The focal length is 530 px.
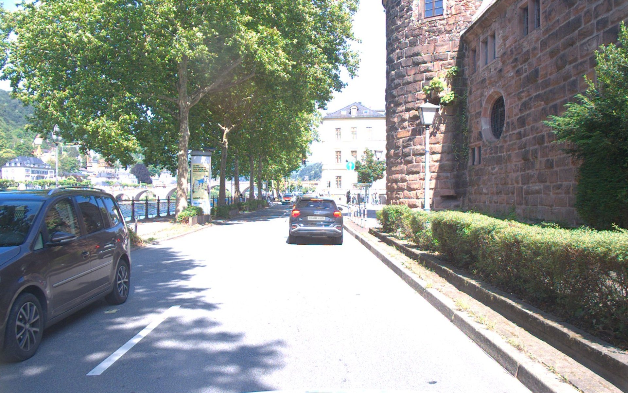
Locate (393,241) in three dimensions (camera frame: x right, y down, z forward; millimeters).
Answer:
(2080, 1282, 14743)

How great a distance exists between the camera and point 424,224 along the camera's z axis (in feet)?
39.3

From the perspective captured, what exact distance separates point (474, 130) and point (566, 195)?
900cm

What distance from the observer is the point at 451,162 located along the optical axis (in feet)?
84.5

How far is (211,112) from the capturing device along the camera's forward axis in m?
38.3

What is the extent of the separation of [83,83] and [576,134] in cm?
2458

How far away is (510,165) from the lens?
20528 mm

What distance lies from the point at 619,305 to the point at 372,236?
1376 cm

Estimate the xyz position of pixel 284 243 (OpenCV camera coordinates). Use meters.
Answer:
(-1.14, 1.57, 17.39)

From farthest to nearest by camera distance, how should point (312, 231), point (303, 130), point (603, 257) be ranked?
point (303, 130) → point (312, 231) → point (603, 257)

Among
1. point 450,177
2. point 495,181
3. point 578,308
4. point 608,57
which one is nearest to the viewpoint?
point 578,308

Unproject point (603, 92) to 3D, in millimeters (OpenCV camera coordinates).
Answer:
(5764, -1938, 10692)

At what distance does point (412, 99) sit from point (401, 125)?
4.65 feet

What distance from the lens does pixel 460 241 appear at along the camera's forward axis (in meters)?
8.95

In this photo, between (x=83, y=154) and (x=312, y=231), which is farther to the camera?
(x=83, y=154)

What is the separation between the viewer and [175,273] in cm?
1082

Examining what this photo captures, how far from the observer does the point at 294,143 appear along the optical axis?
5654 centimetres

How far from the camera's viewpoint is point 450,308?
6969 mm

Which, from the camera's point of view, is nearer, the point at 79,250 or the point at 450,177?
the point at 79,250

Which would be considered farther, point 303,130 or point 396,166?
point 303,130

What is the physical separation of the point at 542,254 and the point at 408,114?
2187 centimetres

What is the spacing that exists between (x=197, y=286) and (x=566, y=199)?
39.7ft

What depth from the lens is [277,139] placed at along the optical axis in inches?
2530
